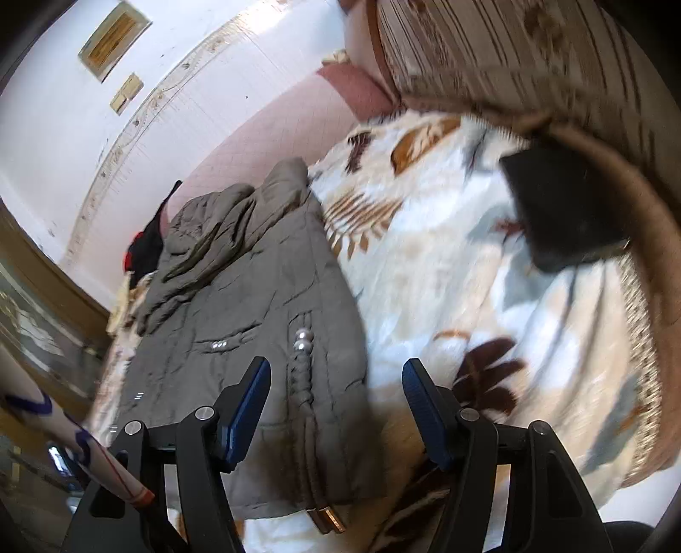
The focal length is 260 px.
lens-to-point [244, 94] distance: 68.9 centimeters
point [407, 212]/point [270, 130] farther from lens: point [270, 130]
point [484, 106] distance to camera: 27.5 centimeters
